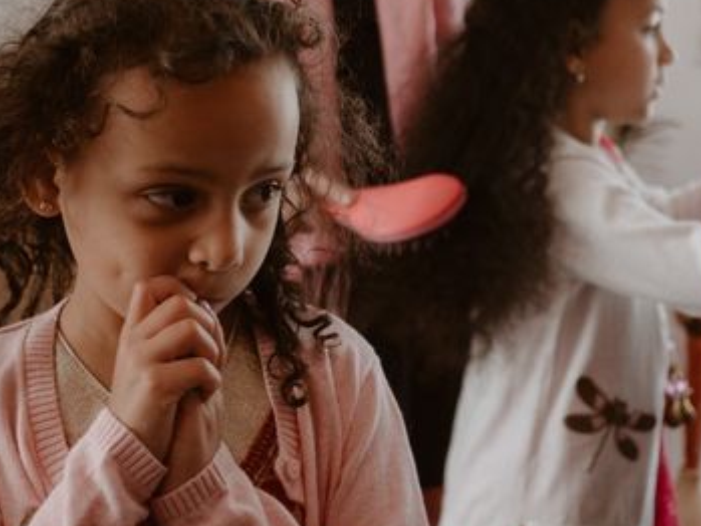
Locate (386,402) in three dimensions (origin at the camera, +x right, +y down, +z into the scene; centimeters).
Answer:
(2, 9, 90)

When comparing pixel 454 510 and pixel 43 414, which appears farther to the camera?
pixel 454 510

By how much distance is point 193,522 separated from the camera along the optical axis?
29.3 inches

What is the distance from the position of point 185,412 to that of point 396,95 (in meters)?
0.93

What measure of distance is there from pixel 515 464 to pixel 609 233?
288 mm

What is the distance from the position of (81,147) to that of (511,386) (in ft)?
2.82

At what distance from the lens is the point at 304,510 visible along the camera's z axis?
0.84 metres

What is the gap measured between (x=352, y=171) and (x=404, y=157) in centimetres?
41

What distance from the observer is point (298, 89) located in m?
0.87

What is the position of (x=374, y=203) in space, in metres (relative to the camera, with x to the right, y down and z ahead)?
(0.03, -0.06, 1.39)

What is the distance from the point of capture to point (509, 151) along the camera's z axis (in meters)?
1.51

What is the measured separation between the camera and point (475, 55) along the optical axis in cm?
157

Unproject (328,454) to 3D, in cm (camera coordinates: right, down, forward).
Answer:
(-1, 12, 86)

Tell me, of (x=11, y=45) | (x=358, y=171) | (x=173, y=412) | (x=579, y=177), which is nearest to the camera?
(x=173, y=412)

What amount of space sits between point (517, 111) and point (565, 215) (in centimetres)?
13

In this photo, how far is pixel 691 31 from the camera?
96.5 inches

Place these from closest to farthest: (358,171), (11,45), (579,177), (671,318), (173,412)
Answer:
(173,412) < (11,45) < (358,171) < (579,177) < (671,318)

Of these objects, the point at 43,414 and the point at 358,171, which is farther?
the point at 358,171

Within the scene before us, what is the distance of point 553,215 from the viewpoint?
4.97 ft

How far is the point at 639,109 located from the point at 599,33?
10cm

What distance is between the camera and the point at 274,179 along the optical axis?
0.78 metres

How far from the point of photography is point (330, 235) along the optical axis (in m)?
1.25

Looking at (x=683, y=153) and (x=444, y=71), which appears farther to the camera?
(x=683, y=153)
